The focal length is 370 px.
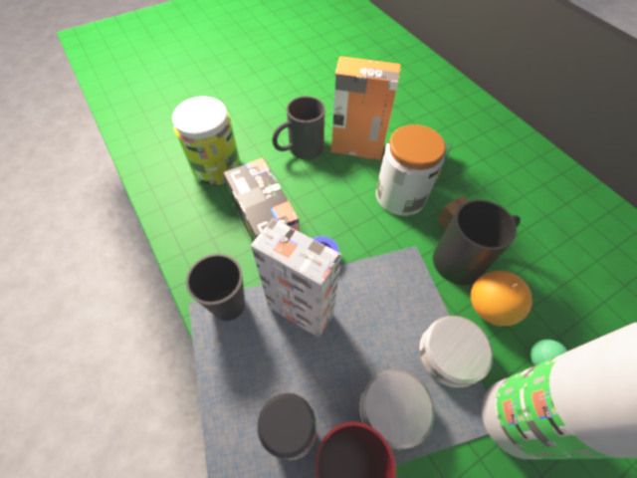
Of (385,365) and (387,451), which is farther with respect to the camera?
(385,365)

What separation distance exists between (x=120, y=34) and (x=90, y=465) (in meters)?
1.119

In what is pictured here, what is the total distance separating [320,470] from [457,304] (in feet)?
0.932

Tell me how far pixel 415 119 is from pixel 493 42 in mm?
217

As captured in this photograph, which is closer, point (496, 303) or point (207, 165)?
point (496, 303)

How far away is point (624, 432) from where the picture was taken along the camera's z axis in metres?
0.261

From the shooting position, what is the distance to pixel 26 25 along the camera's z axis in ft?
6.877

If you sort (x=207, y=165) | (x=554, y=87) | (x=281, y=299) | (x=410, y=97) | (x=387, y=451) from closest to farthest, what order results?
(x=387, y=451)
(x=281, y=299)
(x=207, y=165)
(x=554, y=87)
(x=410, y=97)

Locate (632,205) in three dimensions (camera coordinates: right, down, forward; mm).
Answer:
(550, -58, 647)

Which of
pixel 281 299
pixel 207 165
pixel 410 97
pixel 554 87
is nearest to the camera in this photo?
pixel 281 299

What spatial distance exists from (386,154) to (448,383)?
12.62 inches

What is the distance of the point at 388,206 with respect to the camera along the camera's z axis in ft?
1.975

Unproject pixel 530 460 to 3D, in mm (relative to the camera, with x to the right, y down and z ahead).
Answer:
(249, 261, 435)

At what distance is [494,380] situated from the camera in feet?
1.578

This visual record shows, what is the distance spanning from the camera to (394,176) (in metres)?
0.544

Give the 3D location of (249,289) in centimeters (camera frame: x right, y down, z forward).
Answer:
(-10.1, 7.3, 54.0)

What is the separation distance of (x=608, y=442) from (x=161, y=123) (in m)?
0.782

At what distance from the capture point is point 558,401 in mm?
314

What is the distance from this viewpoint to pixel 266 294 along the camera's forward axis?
48.1 centimetres

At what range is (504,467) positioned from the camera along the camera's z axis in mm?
431

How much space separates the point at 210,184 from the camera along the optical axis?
635 mm

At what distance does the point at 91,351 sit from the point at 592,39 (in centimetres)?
145.3
